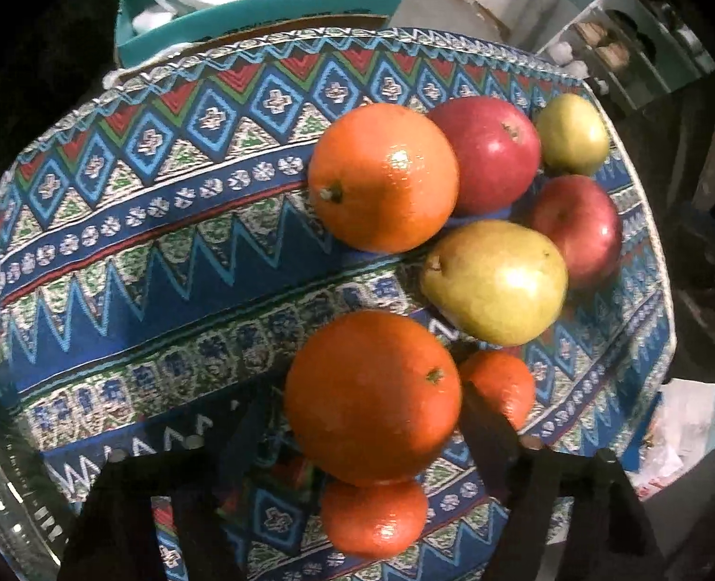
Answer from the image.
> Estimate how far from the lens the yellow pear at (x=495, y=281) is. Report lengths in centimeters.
Roughly 10.2 centimeters from the viewpoint.
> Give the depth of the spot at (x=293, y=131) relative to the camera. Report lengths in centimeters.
That's 13.6 centimeters.
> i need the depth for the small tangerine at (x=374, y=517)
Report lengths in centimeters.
Its depth is about 8.5 centimeters.
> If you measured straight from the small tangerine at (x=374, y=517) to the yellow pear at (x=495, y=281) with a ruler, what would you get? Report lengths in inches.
About 4.0 inches.
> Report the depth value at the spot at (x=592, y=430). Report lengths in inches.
The camera is 6.0 inches from the spot at (x=592, y=430).
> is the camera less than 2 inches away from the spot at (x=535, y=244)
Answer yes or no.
no
